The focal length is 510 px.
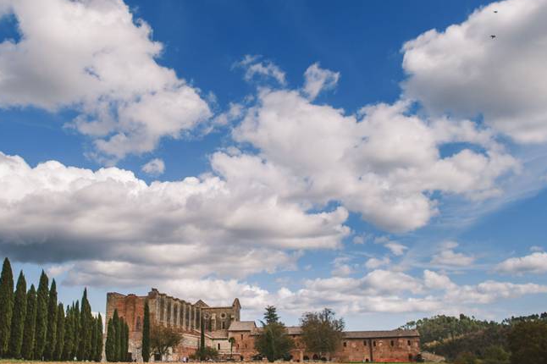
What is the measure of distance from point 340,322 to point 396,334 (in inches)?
539

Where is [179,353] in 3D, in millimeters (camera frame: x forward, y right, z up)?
(74832, -13979, -24918)

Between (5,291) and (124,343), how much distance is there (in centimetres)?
2605

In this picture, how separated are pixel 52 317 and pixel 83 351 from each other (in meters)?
8.88

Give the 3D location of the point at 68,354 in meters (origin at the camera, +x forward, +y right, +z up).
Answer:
(50.38, -20.68, -17.24)

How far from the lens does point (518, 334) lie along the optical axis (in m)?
54.1

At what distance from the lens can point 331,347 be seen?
6900 cm

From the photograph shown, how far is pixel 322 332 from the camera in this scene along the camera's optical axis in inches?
2722

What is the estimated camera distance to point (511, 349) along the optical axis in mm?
55117

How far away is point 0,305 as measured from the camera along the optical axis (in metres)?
39.7

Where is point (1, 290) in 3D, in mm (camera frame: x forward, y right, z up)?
(40051, -22201, -8854)

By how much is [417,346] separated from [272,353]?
90.9 feet

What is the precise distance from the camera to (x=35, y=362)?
31.8m

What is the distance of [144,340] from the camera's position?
61.1 metres

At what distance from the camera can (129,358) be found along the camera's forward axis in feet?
219

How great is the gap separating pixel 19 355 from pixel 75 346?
10.9 m

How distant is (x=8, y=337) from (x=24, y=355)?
333 centimetres

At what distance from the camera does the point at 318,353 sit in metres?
72.4
